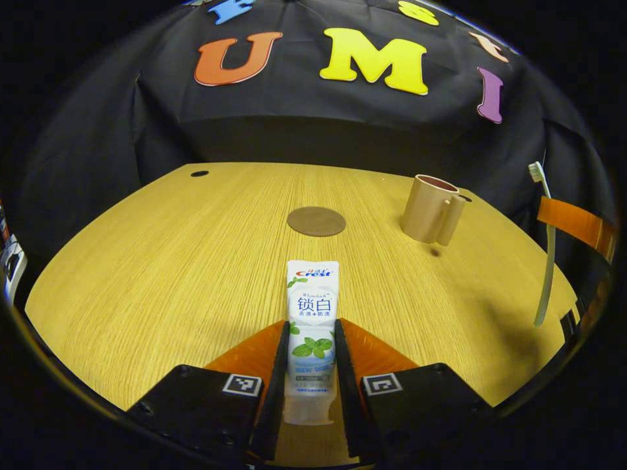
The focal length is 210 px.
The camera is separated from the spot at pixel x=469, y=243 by 29 centimetres.
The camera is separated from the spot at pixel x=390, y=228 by 31 centimetres.
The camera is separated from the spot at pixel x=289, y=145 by 56 centimetres.
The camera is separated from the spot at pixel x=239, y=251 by 23 centimetres.
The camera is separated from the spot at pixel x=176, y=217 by 28 centimetres.
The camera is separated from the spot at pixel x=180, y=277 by 18 centimetres.
